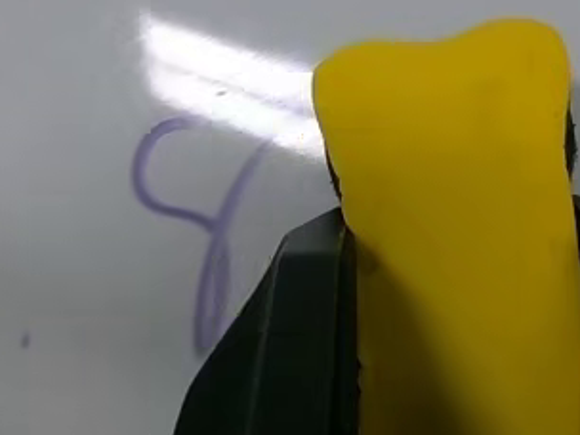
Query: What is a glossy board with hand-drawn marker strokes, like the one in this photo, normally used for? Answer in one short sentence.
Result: It is normally used for writing or drawing with markers that can be wiped off.
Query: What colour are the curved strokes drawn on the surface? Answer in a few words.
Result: Purple.
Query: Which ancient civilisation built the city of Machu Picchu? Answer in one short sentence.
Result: Machu Picchu was built by the Inca.
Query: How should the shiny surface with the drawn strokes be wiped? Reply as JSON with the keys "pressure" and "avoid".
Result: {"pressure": "light and even", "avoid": "scratching the surface with hard edges"}
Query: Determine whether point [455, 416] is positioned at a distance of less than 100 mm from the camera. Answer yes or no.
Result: Yes
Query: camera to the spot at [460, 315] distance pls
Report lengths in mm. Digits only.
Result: 86
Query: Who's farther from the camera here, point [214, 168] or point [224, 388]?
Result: point [214, 168]
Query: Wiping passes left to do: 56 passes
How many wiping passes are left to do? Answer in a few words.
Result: 56 passes
